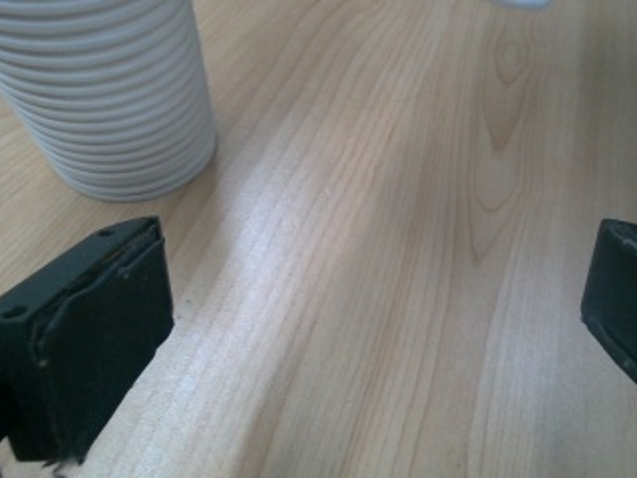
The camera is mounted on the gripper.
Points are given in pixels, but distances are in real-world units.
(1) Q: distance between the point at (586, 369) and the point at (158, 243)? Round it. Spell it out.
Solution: Seventeen centimetres.
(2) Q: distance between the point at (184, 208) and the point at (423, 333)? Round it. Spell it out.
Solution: Eleven centimetres.
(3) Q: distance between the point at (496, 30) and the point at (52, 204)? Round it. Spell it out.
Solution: Twenty-eight centimetres.
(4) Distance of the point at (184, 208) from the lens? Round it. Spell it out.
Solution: Nineteen centimetres.
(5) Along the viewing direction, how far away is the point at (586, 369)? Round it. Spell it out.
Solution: Sixteen centimetres.
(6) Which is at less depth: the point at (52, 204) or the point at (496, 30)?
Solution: The point at (52, 204).
